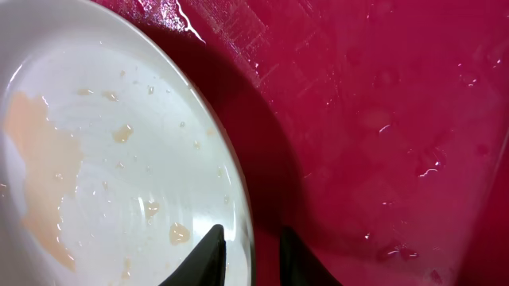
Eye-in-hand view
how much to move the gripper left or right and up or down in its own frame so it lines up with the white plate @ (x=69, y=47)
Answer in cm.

The gripper should go 8.3 cm to the left and 6.2 cm up.

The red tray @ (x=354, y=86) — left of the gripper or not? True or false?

False.

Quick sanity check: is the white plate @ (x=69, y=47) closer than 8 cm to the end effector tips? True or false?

False.

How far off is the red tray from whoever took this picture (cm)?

Looks like 8.3 cm.

